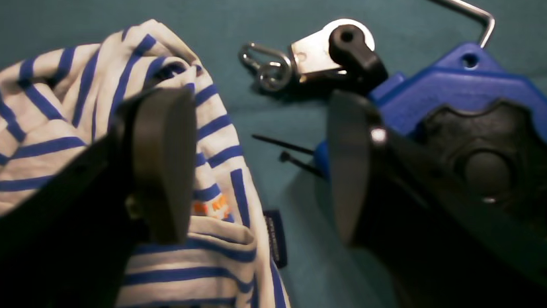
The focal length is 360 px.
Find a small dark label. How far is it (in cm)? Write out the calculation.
Location: (271, 215)
Edges: (271, 210), (281, 267)
Apparent span = sqrt((281 - 271)**2 + (267 - 210)**2) = 58 px
Physical span ~ 3.2 cm
Distance = focal length * physical span / apparent span = 360 * 3.2 / 58 = 19.9 cm
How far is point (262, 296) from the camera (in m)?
0.179
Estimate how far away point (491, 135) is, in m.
0.143
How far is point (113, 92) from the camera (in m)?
0.193
